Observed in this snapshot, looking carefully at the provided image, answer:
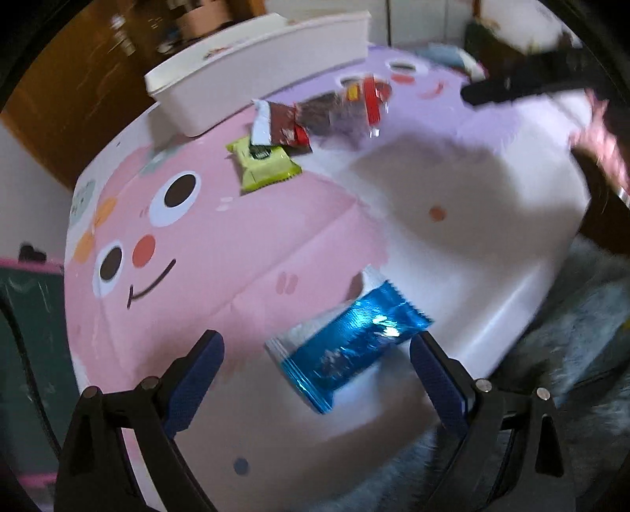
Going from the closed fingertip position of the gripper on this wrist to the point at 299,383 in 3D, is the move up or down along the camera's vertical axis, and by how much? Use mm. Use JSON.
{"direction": "down", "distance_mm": 28}

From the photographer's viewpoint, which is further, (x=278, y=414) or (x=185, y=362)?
(x=278, y=414)

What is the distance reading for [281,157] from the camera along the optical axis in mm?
173

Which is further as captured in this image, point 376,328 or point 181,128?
point 181,128

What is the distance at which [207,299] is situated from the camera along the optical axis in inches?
6.18

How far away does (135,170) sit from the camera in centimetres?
25.0

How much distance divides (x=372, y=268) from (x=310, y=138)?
0.133 m

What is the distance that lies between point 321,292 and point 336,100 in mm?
169

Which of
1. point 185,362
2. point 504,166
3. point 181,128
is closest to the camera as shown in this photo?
point 185,362

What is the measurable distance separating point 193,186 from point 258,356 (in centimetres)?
16.8

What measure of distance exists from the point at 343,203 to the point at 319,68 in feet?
0.798

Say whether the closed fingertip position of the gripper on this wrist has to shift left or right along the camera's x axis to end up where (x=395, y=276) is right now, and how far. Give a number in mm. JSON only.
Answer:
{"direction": "right", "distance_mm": 50}

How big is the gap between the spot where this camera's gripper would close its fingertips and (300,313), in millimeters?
16

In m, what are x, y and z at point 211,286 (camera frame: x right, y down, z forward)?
(-0.072, 0.014, 0.160)

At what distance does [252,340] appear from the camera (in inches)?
5.55

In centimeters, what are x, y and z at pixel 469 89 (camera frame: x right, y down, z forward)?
(9.7, -11.0, 9.6)

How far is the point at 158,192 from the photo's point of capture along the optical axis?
214 millimetres

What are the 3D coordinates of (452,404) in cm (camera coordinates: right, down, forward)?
(5.0, 4.9, 6.6)

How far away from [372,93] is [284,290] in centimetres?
17.0

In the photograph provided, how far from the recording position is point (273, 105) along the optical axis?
7.30 inches

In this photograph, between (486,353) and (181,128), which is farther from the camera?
(181,128)

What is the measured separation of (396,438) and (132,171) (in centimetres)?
40.6

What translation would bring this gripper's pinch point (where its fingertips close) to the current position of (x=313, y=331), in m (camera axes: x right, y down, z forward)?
(0.000, 0.001, 0.002)

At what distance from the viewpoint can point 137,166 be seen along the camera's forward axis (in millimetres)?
253

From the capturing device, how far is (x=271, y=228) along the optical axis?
0.168 meters

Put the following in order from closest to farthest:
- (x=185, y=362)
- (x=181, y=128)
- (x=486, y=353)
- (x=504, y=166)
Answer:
1. (x=185, y=362)
2. (x=486, y=353)
3. (x=504, y=166)
4. (x=181, y=128)

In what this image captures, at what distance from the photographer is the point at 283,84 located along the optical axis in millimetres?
246
